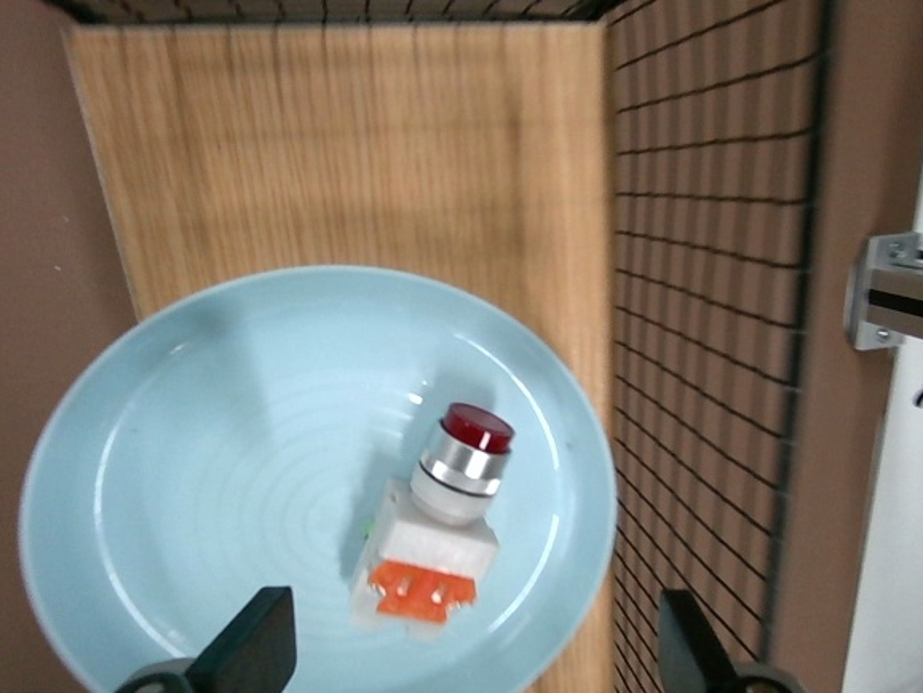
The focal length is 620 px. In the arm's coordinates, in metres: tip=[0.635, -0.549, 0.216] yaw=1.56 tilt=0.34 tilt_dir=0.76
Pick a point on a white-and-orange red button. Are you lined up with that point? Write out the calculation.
White-and-orange red button: at (435, 535)
Where the gripper would land: (453, 541)
Error right in the image: about -0.006 m
Error up in the image: about 0.003 m
Image right, in the arm's axes = (cos(yaw), sin(yaw)) = (cos(1.56), sin(1.56)) = (0.011, 1.000)
Image up, in the arm's axes = (-sin(yaw), cos(yaw)) = (-1.000, 0.011)
Move = error right * image right + error up * image up = -0.006 * (0.011, 1.000) + 0.003 * (-1.000, 0.011) = (-0.003, -0.006) m
New position = tip + move = (0.635, -0.549) + (-0.003, -0.006) = (0.632, -0.555) m
Length of the move = sqrt((-0.003)^2 + (-0.006)^2) = 0.007 m
Lined up (within 0.02 m)? 0.007 < 0.02, so yes
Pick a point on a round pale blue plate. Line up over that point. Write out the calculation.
Round pale blue plate: at (194, 415)
Where the gripper would land: (453, 541)
Error right in the image: about -0.075 m
Error up in the image: about 0.044 m
Image right, in the arm's axes = (cos(yaw), sin(yaw)) = (cos(1.56), sin(1.56)) = (0.011, 1.000)
Image up, in the arm's axes = (-sin(yaw), cos(yaw)) = (-1.000, 0.011)
Move = error right * image right + error up * image up = -0.075 * (0.011, 1.000) + 0.044 * (-1.000, 0.011) = (-0.045, -0.075) m
New position = tip + move = (0.635, -0.549) + (-0.045, -0.075) = (0.590, -0.624) m
Length of the move = sqrt((-0.045)^2 + (-0.075)^2) = 0.087 m
Lined up to begin with (within 0.02 m)? 0.087 >= 0.02, so no
